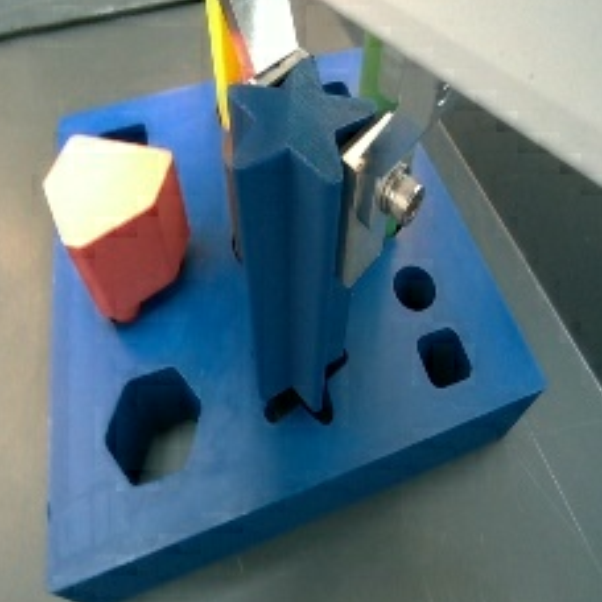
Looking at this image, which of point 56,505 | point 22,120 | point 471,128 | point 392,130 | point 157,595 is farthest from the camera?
point 22,120

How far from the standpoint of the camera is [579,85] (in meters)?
0.058

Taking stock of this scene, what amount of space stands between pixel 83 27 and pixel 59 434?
0.366 m

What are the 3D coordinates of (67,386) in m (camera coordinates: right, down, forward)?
(-0.111, 0.031, 0.194)

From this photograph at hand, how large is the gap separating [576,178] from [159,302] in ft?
0.849

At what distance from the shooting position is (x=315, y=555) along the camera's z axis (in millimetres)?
211

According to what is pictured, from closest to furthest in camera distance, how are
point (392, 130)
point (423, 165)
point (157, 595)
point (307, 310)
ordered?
point (392, 130) → point (307, 310) → point (157, 595) → point (423, 165)

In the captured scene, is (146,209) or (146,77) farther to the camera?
(146,77)

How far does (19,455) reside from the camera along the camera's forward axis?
0.231m

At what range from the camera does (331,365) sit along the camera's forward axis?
0.672ft

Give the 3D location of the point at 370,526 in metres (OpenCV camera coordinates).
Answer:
(0.037, 0.090, 0.217)

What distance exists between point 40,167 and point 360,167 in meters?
0.319

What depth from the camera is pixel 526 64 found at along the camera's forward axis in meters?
0.062

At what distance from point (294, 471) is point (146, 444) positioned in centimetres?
9.6

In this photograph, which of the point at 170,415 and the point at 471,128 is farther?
the point at 471,128

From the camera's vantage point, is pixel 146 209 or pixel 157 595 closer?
pixel 146 209

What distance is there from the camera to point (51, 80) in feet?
1.247

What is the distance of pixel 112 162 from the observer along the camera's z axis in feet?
0.616

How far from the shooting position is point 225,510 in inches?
6.77

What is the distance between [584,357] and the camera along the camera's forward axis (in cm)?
26.1

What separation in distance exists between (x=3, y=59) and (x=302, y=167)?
43.1 centimetres

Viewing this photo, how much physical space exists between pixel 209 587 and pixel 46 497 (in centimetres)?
9.8

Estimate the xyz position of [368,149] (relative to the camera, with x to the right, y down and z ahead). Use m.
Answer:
(0.019, -0.032, 0.114)
